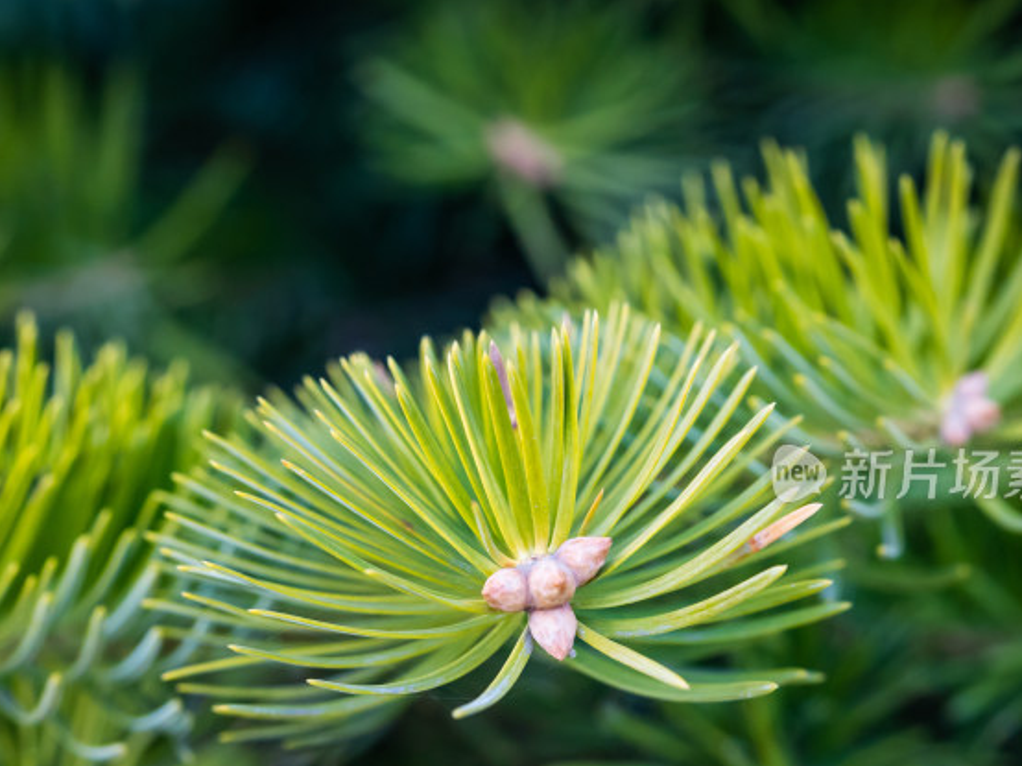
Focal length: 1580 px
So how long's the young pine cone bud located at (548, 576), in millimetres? It's 11 millimetres long.
